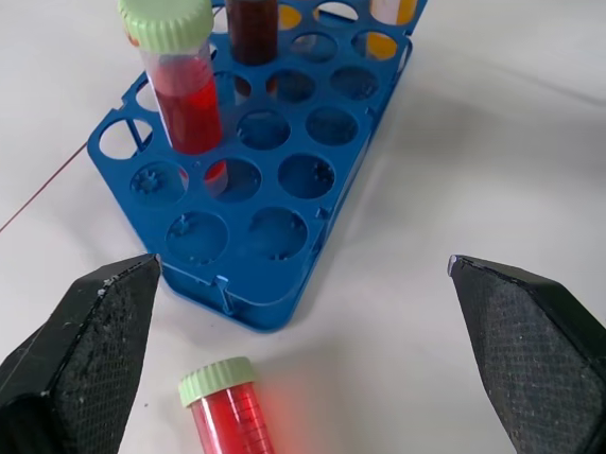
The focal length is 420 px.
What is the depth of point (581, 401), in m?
0.059
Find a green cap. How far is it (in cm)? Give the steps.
Location: (218, 380)
Endpoints: (180, 392), (250, 365)
Span in the image = sqrt((250 - 180)^2 + (392 - 365)^2) = 75 px
Physical span: about 3.1 cm
Distance from the camera = focal length * physical span / span in the image = 420 * 3.1 / 75 = 17.4 cm
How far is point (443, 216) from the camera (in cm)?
23.8
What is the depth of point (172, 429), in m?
0.187
